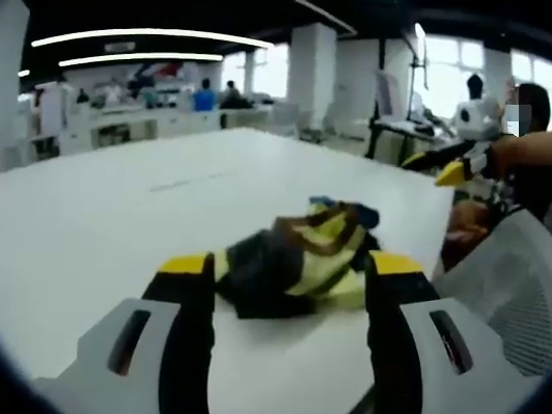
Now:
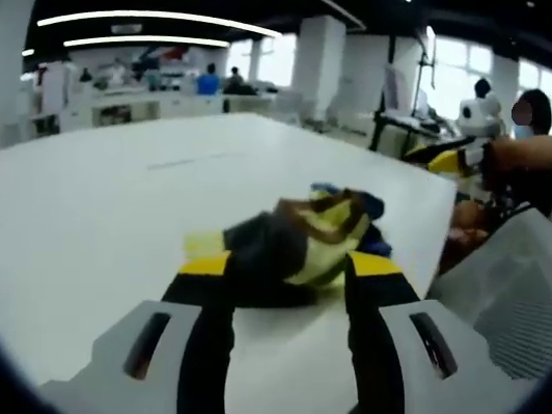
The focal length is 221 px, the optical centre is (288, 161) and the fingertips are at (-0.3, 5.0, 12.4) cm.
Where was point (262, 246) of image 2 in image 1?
[261, 264]
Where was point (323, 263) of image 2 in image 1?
[319, 275]
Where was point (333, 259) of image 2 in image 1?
[328, 272]
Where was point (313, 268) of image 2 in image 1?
[310, 280]
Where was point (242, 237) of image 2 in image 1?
[242, 254]
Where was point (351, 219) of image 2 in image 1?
[346, 231]
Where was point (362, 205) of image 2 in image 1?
[356, 217]
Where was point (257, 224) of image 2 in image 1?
[256, 243]
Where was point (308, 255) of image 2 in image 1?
[305, 269]
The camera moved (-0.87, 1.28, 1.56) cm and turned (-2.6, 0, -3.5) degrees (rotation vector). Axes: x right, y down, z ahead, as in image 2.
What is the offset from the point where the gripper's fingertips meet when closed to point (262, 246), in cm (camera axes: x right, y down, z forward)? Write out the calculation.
Same point in image 1: (261, 264)
Lens distortion: small
Without the rotation = (261, 264) rotated by (2.6, 0, 3.5) degrees = (256, 250)
Parallax in x = 256 - 262 = -6 px, too small to triangulate
Depth by eye ≈ 18.7 cm
Right of the camera ≈ -2.3 cm
Down from the camera ≈ 7.7 cm
Offset = (right, down, depth) - fingertips = (-2.3, 7.7, 18.7) - (-0.3, 5.0, 12.4) = (-2.0, 2.7, 6.3) cm
Would closing now pinch that exact spot? no
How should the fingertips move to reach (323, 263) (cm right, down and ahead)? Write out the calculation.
Same point in image 1: (319, 275)
Lens distortion: significant, but it mostly cancels in the depth
Without the rotation = (319, 275) rotated by (2.6, 0, 3.5) degrees = (312, 264)
Parallax in x = 312 - 323 = -11 px
Pixels from centre = 312 - 288 = 24 px
Depth = (focal length * move right - pixels from centre * move ahead) / parallax = (221 * (-0.87) - 24 * 1.56) / (-11) = (-192.27 - 37.44) / (-11) = -229.71 / (-11) = 20.9 cm
Right of the camera ≈ 3.6 cm
Down from the camera ≈ 10.6 cm
Offset = (right, down, depth) - fingertips = (3.6, 10.6, 20.9) - (-0.3, 5.0, 12.4) = (3.9, 5.6, 8.5) cm
Would closing now pinch that exact spot? no
